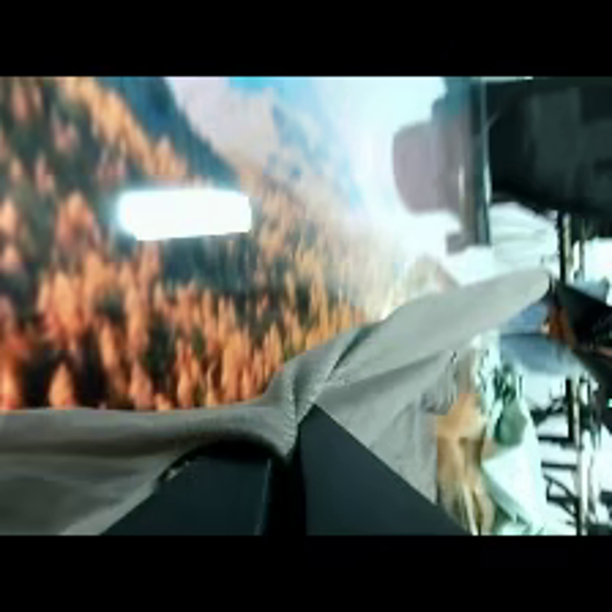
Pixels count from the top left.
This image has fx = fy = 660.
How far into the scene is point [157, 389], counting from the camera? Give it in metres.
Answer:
0.395 meters
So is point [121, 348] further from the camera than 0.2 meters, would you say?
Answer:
Yes
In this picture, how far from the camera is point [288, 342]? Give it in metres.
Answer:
0.539 meters
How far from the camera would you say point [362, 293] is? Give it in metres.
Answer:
0.675 meters
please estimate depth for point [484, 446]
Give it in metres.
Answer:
0.896 meters
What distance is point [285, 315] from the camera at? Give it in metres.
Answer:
0.536 meters
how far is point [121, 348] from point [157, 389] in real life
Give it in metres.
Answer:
0.039 meters
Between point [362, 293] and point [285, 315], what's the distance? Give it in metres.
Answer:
0.162 meters
